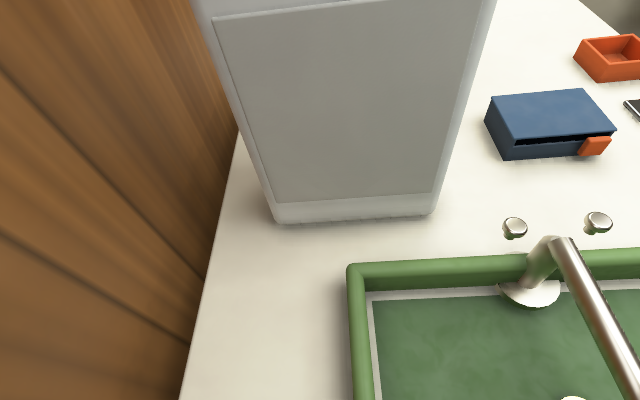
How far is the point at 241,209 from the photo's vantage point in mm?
650

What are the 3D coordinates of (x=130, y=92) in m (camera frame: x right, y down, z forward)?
(-0.301, -0.171, 0.511)

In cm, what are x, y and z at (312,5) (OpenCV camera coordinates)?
(-0.7, -18.3, 30.3)

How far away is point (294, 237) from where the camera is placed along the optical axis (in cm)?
59.6

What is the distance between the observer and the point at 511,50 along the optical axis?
88.8 centimetres

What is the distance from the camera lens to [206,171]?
772 mm

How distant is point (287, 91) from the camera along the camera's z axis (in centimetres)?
37.3

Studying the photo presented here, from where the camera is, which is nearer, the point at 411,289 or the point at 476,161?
the point at 411,289

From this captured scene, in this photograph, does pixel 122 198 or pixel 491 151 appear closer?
pixel 122 198

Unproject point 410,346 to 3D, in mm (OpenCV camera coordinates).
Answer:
(130, 211, 463)

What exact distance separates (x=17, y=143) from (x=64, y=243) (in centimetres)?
11.8

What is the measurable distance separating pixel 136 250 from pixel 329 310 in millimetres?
314

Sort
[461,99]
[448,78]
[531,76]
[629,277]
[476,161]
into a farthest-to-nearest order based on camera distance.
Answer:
[531,76]
[476,161]
[629,277]
[461,99]
[448,78]

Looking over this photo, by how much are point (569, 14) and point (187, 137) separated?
1.156m

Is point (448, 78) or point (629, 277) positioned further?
point (629, 277)

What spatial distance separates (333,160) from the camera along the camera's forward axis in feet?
1.520

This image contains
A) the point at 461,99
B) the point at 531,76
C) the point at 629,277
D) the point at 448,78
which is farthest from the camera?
the point at 531,76

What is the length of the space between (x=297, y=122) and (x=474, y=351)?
1.304 feet

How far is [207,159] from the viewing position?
2.568ft

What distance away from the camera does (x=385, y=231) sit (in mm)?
583

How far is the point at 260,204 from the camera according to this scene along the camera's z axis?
0.653 meters

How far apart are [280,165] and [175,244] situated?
0.291m

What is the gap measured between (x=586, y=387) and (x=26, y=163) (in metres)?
0.708
